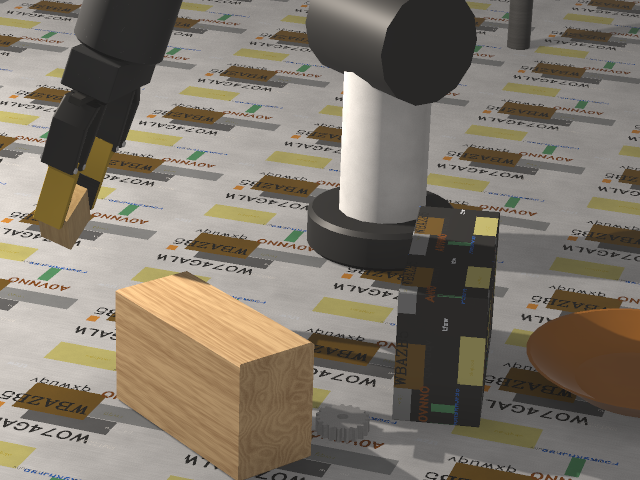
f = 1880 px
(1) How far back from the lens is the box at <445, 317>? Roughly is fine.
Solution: It's about 134 cm away.
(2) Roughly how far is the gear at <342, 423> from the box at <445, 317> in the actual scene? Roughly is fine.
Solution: Close to 11 cm.
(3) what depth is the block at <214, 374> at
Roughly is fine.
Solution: It's roughly 128 cm from the lens.
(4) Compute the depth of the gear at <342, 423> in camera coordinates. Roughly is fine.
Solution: It's about 135 cm away.
